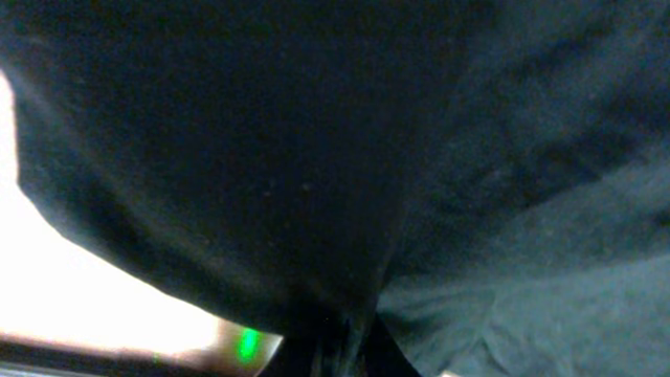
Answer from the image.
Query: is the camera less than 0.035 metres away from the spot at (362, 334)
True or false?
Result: false
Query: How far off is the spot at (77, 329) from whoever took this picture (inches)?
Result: The depth is 10.0 inches.
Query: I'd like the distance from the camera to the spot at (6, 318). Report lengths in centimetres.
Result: It's about 24.6 centimetres away.
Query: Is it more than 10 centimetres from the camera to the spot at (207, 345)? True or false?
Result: true
